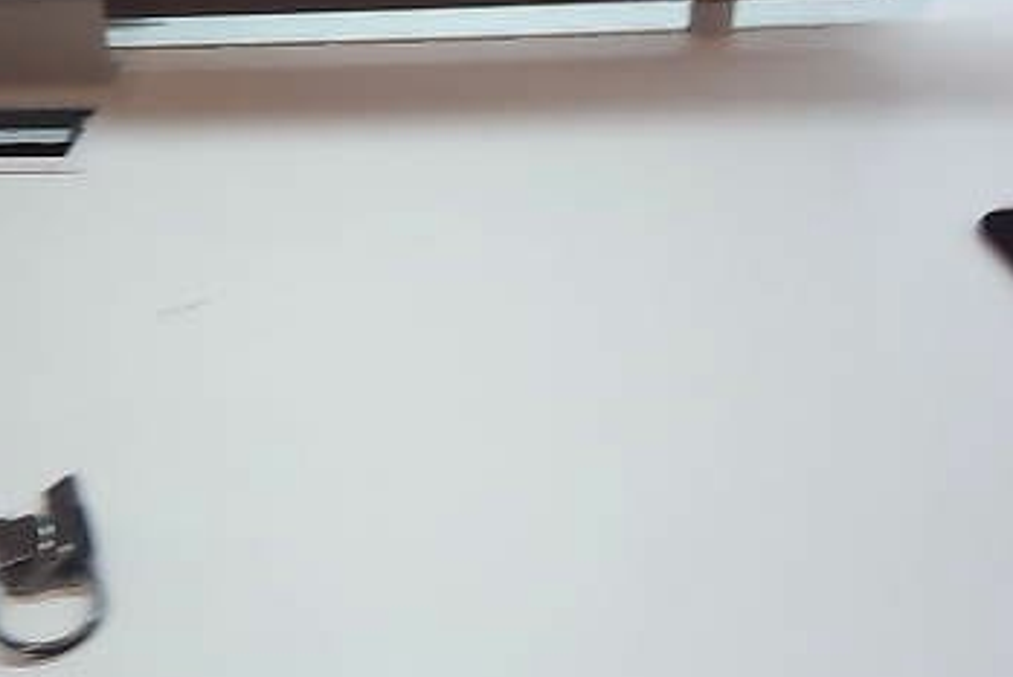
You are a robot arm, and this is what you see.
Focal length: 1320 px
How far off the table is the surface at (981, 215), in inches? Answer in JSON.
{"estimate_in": 0.0}
